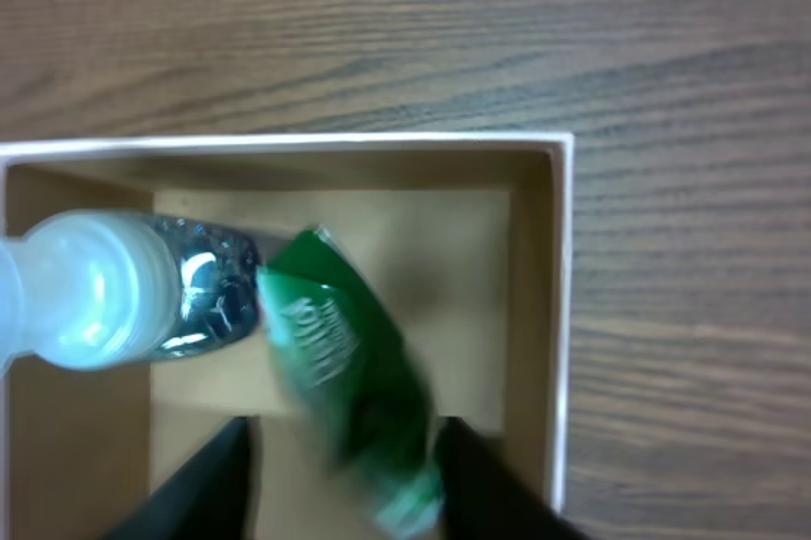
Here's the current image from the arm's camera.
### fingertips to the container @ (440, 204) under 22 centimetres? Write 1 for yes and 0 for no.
1

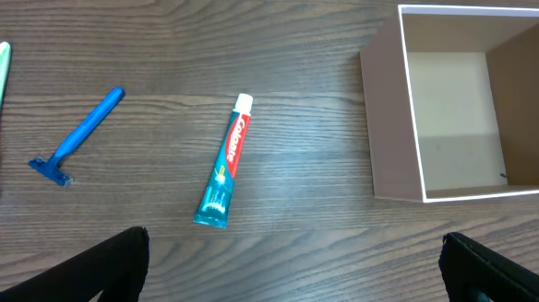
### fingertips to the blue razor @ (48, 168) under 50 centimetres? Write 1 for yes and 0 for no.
1

